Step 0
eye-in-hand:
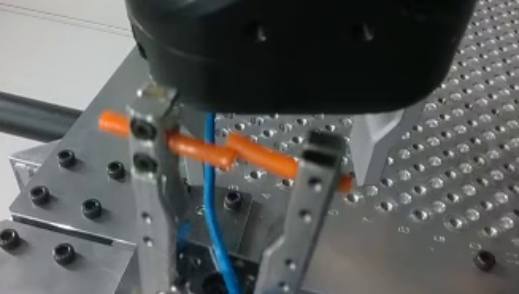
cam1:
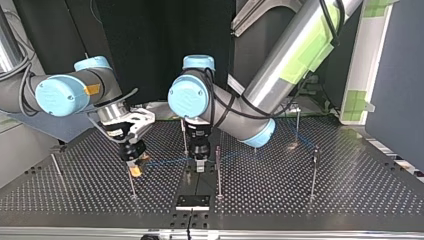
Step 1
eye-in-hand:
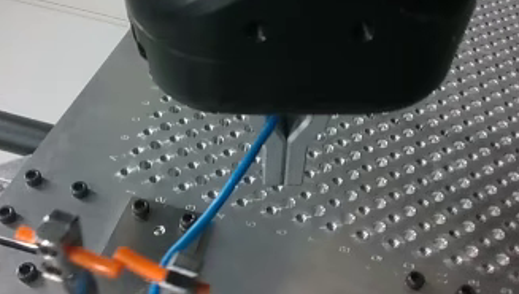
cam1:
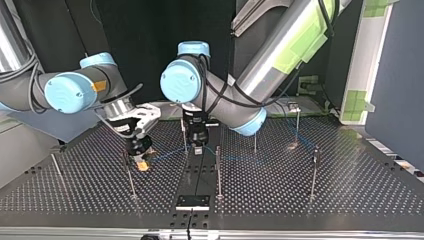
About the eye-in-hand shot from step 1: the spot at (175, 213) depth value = 297 millimeters
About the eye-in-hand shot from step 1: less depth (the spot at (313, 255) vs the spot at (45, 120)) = the spot at (313, 255)
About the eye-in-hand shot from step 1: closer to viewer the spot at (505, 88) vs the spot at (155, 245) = the spot at (155, 245)
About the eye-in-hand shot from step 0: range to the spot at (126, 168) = 290 millimeters
